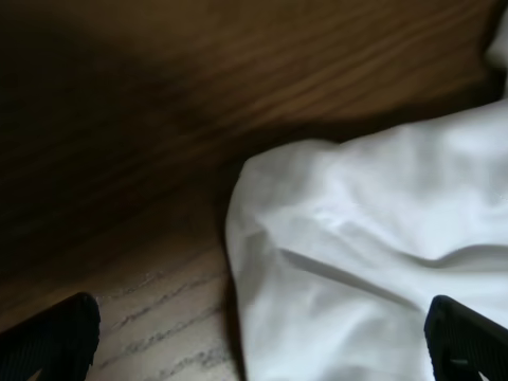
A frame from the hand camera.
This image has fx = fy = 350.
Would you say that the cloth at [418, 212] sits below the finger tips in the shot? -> No.
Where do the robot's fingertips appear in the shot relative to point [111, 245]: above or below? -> The robot's fingertips appear below point [111, 245] in the shot.
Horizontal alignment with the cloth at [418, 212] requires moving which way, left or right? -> I'm going with right.
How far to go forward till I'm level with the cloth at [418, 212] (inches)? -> About 2.9 in along the axis.
